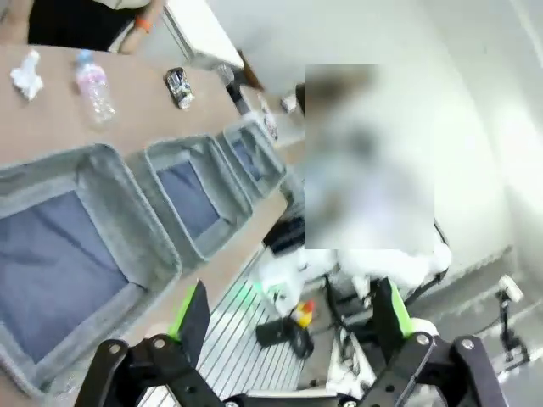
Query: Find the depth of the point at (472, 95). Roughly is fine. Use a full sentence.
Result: The range from the camera to the point at (472, 95) is 286 centimeters.
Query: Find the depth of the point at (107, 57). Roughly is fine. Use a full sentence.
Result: The range from the camera to the point at (107, 57) is 57 centimeters.
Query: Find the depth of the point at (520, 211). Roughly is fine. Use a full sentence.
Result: The range from the camera to the point at (520, 211) is 284 centimeters.
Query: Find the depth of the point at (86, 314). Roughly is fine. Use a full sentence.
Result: The range from the camera to the point at (86, 314) is 33 centimeters.
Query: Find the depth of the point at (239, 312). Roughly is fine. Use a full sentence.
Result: The range from the camera to the point at (239, 312) is 88 centimeters.
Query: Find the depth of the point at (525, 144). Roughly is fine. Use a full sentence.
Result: The range from the camera to the point at (525, 144) is 215 centimeters.
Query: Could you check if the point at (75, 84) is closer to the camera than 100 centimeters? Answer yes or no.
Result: Yes.
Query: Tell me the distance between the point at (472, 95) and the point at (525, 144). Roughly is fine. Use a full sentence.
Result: The vector from the point at (472, 95) to the point at (525, 144) has a length of 100 centimeters.
